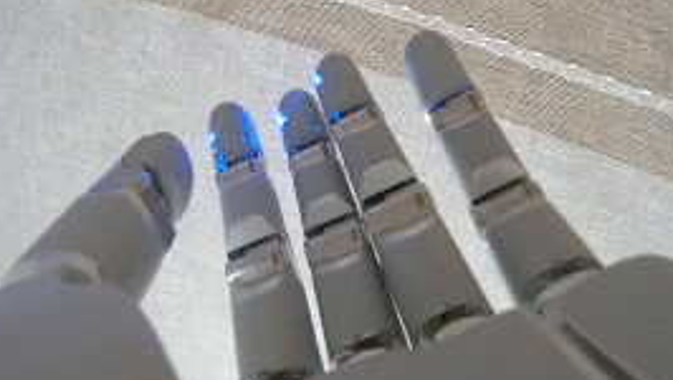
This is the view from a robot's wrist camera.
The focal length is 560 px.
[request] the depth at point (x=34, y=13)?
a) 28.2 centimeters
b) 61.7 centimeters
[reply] b) 61.7 centimeters
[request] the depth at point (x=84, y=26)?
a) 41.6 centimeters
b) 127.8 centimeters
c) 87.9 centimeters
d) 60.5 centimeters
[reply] d) 60.5 centimeters
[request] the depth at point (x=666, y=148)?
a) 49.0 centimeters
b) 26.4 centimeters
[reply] a) 49.0 centimeters
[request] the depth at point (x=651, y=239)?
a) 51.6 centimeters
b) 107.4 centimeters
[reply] a) 51.6 centimeters
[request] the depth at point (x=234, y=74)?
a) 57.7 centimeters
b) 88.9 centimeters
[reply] a) 57.7 centimeters
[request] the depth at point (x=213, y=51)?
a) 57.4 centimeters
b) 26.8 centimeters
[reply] a) 57.4 centimeters
